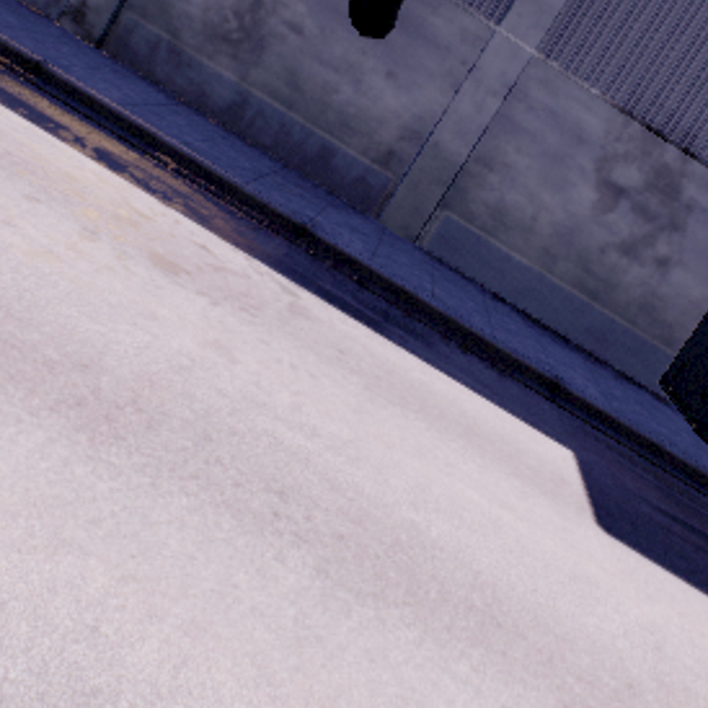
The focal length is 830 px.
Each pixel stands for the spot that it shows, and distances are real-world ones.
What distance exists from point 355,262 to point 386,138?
199 inches

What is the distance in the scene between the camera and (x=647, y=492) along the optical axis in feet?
40.0

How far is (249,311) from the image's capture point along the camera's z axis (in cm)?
963

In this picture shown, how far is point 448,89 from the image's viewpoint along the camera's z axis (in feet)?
56.3

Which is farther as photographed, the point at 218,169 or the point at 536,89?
the point at 536,89

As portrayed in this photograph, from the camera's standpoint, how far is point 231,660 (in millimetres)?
4872

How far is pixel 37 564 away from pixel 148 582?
0.62 meters

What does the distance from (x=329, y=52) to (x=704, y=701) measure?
14.1 metres

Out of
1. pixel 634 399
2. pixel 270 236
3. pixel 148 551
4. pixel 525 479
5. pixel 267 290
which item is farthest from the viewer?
pixel 634 399

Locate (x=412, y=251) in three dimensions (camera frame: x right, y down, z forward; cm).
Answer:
(126, -222, 1716)

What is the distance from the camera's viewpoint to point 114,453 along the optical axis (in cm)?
591

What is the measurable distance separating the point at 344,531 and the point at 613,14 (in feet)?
46.2

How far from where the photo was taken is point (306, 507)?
6640 mm

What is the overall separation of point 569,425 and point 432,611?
7.34 m

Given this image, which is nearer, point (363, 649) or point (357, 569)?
point (363, 649)

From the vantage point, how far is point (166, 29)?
1744 centimetres

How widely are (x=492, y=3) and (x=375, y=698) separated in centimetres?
1502

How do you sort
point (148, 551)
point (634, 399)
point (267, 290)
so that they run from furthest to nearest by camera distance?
point (634, 399), point (267, 290), point (148, 551)

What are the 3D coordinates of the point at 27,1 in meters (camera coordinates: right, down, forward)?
(-6.98, -7.65, 17.58)

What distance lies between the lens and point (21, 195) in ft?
29.2

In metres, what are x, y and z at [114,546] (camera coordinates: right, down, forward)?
(-1.33, 1.04, 5.14)

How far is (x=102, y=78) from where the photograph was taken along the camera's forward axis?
15026 mm

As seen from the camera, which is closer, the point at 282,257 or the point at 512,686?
the point at 512,686
